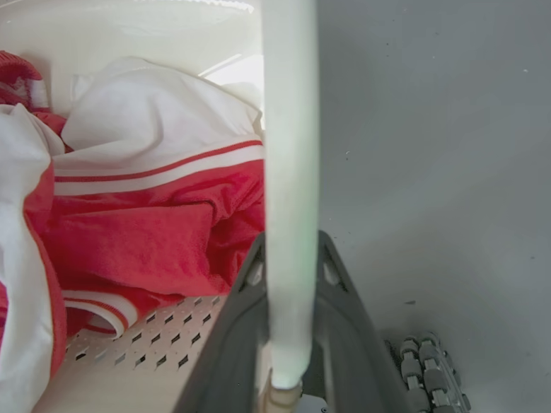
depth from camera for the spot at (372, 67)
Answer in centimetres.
37.8 cm
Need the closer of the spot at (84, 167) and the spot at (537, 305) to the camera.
the spot at (84, 167)
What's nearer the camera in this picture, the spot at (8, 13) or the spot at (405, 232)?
the spot at (8, 13)
